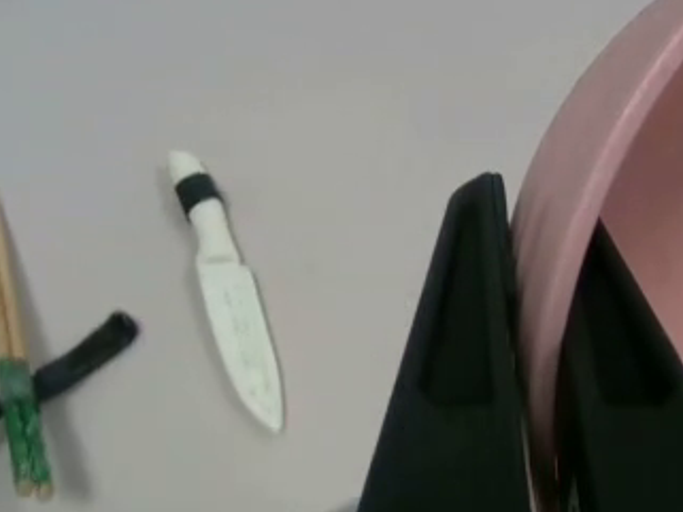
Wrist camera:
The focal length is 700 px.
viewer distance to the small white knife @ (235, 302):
37.7 cm
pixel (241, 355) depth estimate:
35.2 cm
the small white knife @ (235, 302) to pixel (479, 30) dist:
35.5 cm
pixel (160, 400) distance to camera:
34.9 cm
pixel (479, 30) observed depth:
59.1 cm
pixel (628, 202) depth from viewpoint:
13.2 cm
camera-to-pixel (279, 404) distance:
33.5 cm
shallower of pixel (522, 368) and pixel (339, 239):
pixel (522, 368)
